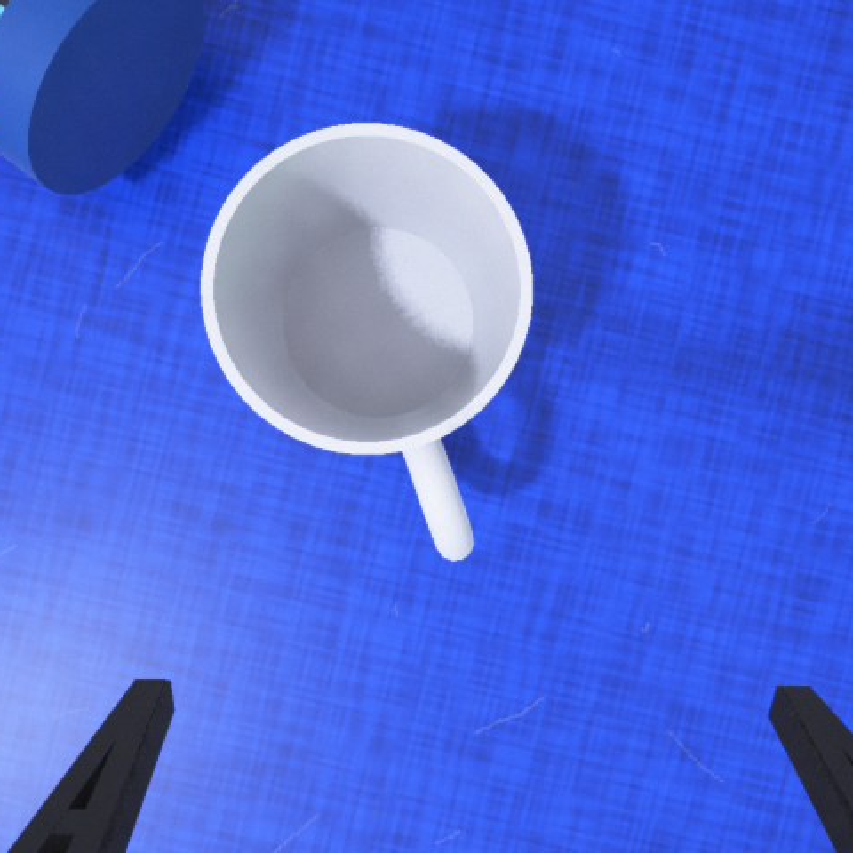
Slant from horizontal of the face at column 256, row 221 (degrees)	88
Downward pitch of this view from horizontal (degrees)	89
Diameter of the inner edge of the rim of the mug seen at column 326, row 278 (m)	0.071
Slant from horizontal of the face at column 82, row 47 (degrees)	90
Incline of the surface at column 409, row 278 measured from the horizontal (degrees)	0
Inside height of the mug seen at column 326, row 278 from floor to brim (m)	0.063
